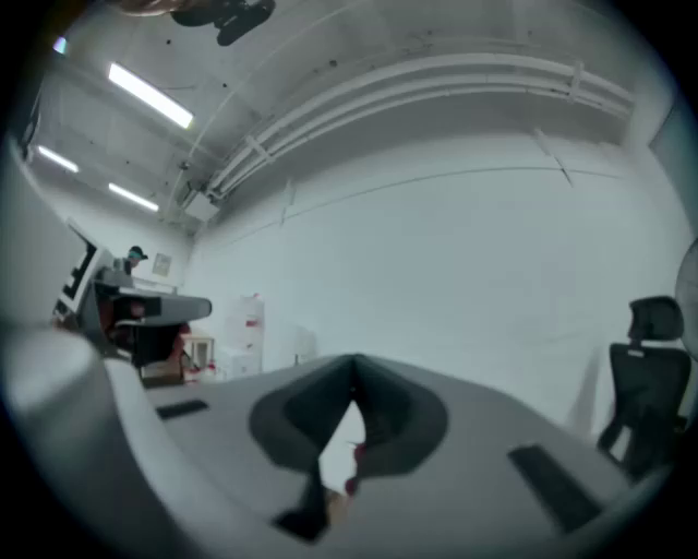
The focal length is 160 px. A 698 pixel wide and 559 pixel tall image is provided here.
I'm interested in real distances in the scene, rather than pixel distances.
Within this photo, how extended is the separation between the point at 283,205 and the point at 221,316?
5.451ft

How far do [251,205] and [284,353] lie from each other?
2329 millimetres

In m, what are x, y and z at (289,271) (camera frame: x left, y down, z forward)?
(0.558, -0.036, 1.373)

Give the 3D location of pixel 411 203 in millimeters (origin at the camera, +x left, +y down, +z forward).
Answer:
(-386, -480, 1015)

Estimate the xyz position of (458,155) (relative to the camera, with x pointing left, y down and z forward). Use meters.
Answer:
(-0.790, -0.905, 0.953)

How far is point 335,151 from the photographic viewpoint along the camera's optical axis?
1.65 meters

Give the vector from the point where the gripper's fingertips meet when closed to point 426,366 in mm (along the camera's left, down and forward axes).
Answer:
(-380, 410, 630)

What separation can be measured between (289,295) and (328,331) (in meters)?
0.49

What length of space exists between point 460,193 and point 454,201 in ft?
0.25

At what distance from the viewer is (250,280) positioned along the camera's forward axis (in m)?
1.66

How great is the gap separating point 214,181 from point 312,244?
208.9 centimetres

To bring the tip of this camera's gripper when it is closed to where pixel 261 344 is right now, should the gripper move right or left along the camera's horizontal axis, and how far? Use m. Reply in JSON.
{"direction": "left", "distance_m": 0.833}

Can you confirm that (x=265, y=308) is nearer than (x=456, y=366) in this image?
No

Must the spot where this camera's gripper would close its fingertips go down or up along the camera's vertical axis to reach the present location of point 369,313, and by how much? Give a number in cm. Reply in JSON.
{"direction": "down", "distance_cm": 17.4}

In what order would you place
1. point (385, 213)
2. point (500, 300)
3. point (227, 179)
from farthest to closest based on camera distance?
point (227, 179) → point (385, 213) → point (500, 300)

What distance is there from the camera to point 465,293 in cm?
74.6

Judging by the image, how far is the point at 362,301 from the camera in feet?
3.26

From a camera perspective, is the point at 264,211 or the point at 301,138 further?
the point at 264,211

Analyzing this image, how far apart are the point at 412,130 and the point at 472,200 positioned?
3.349 ft

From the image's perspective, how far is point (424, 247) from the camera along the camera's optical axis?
90.6 cm

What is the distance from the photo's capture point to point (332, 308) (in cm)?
107.9

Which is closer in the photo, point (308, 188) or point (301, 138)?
point (301, 138)

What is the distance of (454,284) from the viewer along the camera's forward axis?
2.566 feet

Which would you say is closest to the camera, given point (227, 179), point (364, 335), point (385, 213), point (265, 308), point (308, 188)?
point (364, 335)

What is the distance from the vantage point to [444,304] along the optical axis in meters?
0.78

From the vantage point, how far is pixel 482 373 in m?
0.60

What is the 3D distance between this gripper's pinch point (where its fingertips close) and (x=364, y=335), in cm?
87.9
